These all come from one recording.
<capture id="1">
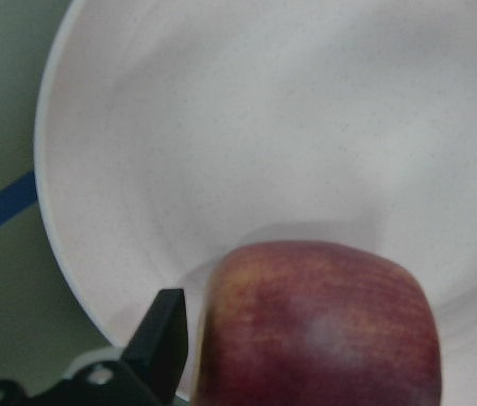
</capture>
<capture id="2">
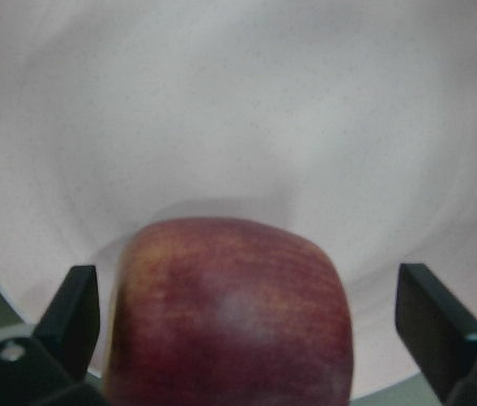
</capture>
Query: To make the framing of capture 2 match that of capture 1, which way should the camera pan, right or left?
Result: Left.
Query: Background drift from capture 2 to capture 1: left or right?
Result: Right.
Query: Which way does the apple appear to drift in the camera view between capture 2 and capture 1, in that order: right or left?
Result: Right.
